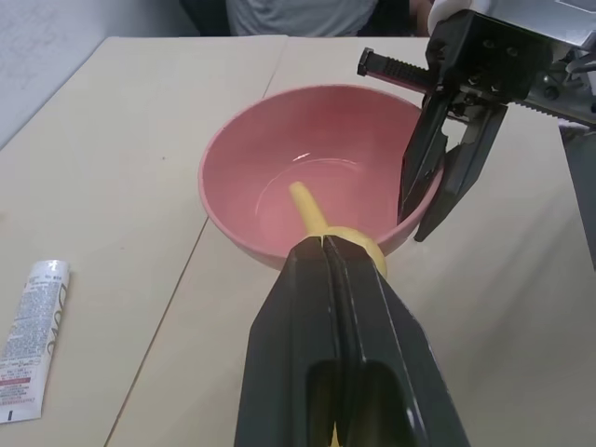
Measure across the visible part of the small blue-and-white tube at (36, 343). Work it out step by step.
Physical size ≈ 4.1 cm
Opposite edges: (8, 337), (54, 347)
Size in pixels = √((54 - 8)² + (347 - 337)²) = 47 px
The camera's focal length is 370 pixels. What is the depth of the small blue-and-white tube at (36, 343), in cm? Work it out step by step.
Distance from the camera = focal length · physical size / size in pixels = 370 · 4.1 / 47 = 32.3 cm
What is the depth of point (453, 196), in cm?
16.6
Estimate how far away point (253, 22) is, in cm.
86.9
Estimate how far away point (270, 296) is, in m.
0.07
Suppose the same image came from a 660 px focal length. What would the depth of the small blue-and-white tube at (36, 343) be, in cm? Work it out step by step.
Distance from the camera = focal length · physical size / size in pixels = 660 · 4.1 / 47 = 57.6 cm
